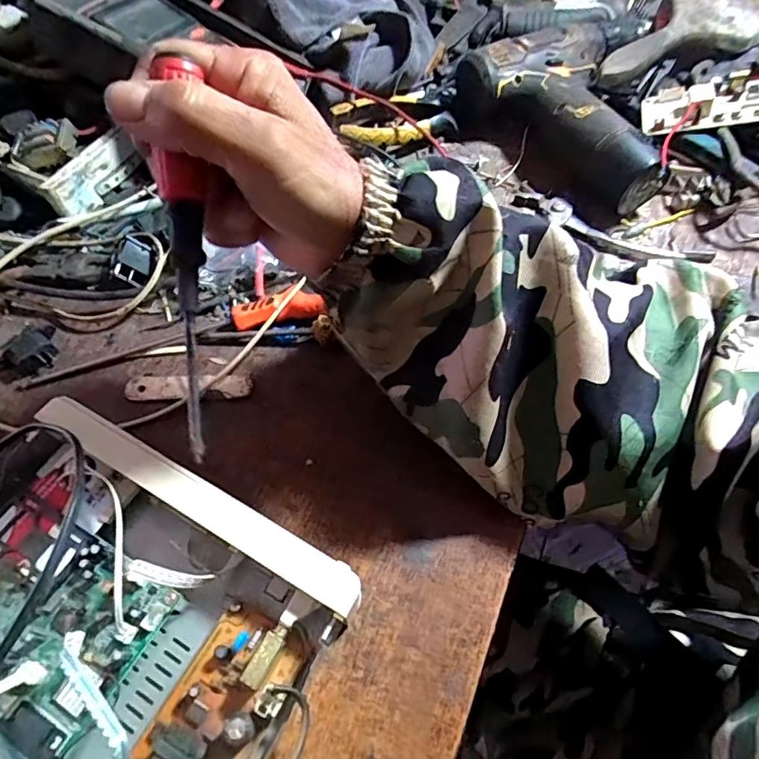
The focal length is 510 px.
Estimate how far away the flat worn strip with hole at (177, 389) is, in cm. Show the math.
Opposite edges: (124, 389), (253, 387)
Physical span ≈ 9.2 cm
Apparent span = √((253 - 124)² + (389 - 387)²) = 129 px
Depth = focal length × physical span / apparent span = 510 × 9.2 / 129 = 36.4 cm
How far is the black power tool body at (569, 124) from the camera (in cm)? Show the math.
Opposite edges: (458, 64), (654, 194)
Physical span ≈ 19.7 cm
Apparent span = √((654 - 458)² + (194 - 64)²) = 235 px
Depth = focal length × physical span / apparent span = 510 × 19.7 / 235 = 42.8 cm
